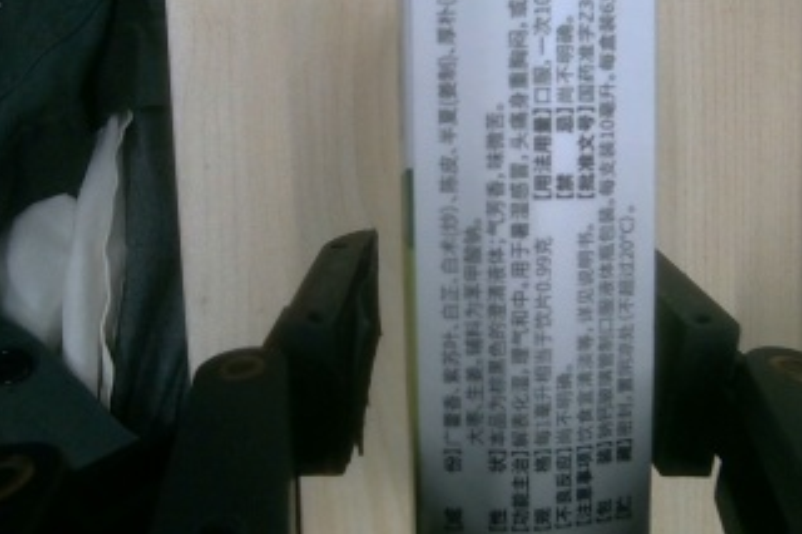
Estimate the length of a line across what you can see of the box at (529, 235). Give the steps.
Real size ≈ 2.6 cm
Edges: (411, 238), (655, 232)
Size in pixels = √((655 − 411)² + (238 − 232)²) = 244 px
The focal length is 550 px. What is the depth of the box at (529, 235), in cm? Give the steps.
Depth = focal length × real size ÷ size in pixels = 550 × 2.6 ÷ 244 = 5.9 cm
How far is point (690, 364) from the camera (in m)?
0.07
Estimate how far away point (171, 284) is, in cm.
23.4
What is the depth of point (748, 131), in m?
0.15
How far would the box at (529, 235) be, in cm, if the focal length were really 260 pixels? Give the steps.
Depth = focal length × real size ÷ size in pixels = 260 × 2.6 ÷ 244 = 2.8 cm
